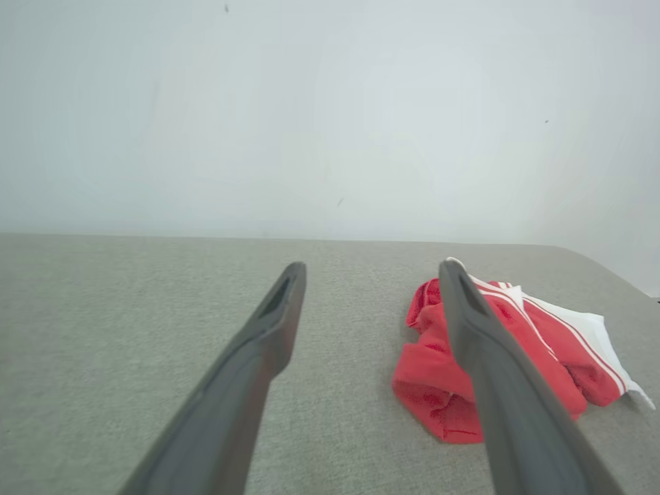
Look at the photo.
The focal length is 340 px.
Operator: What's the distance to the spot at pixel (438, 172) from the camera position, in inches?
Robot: 23.7
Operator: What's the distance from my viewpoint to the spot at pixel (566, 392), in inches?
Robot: 7.9
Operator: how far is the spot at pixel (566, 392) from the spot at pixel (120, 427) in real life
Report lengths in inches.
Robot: 11.0
